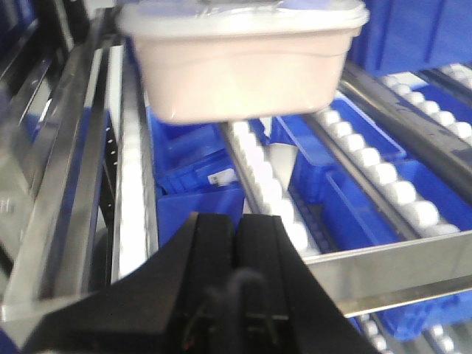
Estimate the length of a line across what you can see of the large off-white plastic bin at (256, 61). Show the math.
Real size ≈ 26.1 cm
Opposite edges: (140, 61), (343, 61)
Apparent size = 343 − 140 = 203 px
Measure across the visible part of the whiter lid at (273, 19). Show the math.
Real size ≈ 29.1 cm
Opposite edges: (120, 19), (367, 19)
Apparent size = 367 − 120 = 247 px
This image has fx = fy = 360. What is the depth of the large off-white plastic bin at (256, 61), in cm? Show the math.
Distance from the camera = focal length × real size / apparent size = 360 × 26.1 / 203 = 46.3 cm
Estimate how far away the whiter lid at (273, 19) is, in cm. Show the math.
Distance from the camera = focal length × real size / apparent size = 360 × 29.1 / 247 = 42.4 cm
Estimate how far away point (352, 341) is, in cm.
6.4
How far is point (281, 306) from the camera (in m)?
0.07
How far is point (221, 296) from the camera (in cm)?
8.0
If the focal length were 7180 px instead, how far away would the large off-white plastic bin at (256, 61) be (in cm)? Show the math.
Distance from the camera = focal length × real size / apparent size = 7180 × 26.1 / 203 = 923.1 cm
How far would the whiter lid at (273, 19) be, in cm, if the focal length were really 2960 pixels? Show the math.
Distance from the camera = focal length × real size / apparent size = 2960 × 29.1 / 247 = 348.7 cm
